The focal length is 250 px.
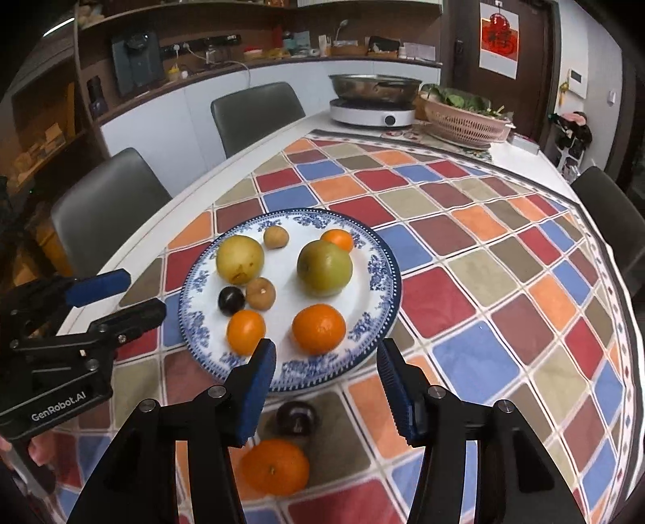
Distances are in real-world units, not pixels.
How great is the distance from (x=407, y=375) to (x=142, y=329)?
140 mm

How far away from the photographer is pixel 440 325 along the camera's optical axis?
0.201m

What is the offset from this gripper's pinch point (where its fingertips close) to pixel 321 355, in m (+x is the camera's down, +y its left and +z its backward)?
(0.022, 0.005, -0.053)

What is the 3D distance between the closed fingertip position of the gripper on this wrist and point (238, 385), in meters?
0.057

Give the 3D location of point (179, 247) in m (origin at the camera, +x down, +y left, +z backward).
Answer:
(-0.041, 0.199, -0.294)

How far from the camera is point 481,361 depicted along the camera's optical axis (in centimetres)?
17.4

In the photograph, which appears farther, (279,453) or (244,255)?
(244,255)

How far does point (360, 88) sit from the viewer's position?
0.488m

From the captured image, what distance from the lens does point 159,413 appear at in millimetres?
61

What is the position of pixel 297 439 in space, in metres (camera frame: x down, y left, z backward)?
(0.115, 0.020, -0.149)

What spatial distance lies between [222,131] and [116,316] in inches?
28.62

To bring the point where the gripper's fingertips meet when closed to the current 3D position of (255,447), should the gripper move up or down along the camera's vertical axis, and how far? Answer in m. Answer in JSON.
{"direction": "down", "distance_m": 0.069}

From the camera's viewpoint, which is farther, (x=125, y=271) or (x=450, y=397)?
(x=125, y=271)

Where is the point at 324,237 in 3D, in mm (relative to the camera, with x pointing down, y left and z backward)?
(-40, 2, -243)

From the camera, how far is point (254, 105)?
66.3cm

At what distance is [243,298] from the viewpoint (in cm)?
21.5

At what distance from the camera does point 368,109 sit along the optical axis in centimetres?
51.1

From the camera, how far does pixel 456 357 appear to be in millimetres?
180

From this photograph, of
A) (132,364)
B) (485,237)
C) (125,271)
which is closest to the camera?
(125,271)

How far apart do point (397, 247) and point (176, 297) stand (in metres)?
0.252

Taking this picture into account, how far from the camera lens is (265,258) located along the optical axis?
0.859 feet

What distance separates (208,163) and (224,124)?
1.277 feet

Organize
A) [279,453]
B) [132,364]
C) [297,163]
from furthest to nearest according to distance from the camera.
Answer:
[297,163], [132,364], [279,453]

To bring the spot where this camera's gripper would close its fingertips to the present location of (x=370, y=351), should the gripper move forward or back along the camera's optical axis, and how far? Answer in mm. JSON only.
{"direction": "forward", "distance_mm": 47}

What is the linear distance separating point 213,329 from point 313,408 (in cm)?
11.5

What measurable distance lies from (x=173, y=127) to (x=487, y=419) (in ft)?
3.631

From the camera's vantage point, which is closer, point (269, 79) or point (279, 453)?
point (279, 453)
